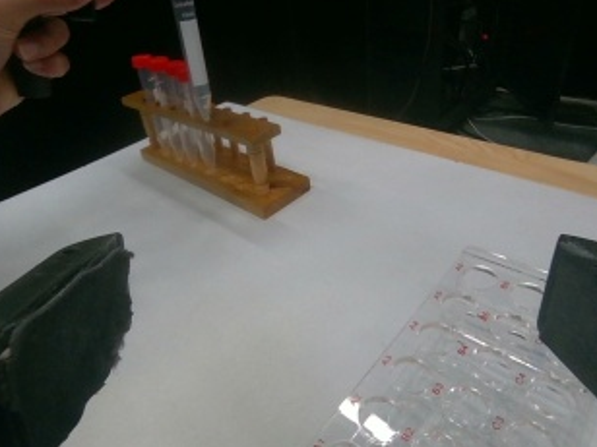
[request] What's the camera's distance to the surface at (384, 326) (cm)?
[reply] 28.8cm.
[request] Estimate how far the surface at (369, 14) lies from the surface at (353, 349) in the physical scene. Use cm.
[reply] 144.6cm.
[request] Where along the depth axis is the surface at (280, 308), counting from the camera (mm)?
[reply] 312mm.
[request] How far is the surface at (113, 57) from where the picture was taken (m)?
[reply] 1.010m.
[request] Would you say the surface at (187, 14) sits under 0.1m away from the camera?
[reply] No.
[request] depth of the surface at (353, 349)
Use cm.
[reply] 27.7cm.
